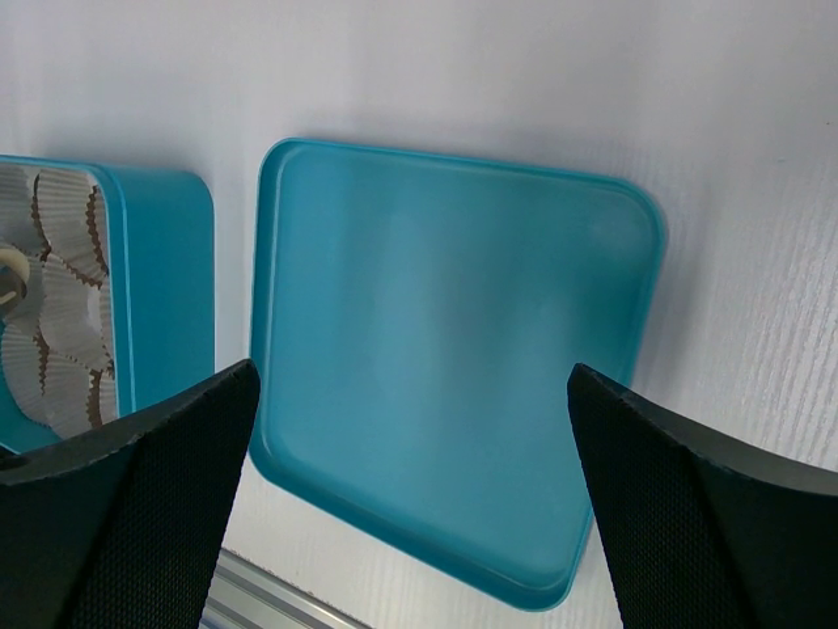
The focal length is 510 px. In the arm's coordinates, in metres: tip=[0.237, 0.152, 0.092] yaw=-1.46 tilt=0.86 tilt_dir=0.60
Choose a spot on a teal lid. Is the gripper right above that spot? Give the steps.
Teal lid: at (445, 262)
Going straight down, the gripper lands at: (503, 334)
Error right in the image ≈ -0.026 m
Error up in the image ≈ 0.029 m
Image right, in the arm's axes = (cos(yaw), sin(yaw)) = (cos(-1.46), sin(-1.46)) = (0.111, -0.994)
Image up, in the arm's axes = (-sin(yaw), cos(yaw)) = (0.994, 0.111)
Move = error right × image right + error up × image up = -0.026 × (0.111, -0.994) + 0.029 × (0.994, 0.111) = (0.026, 0.029) m
New position = tip + move = (0.237, 0.152) + (0.026, 0.029) = (0.263, 0.181) m
Length of the move = √(0.026² + 0.029²) = 0.039 m
Lined up (within 0.02 m)? 0.039 ≥ 0.02, so no
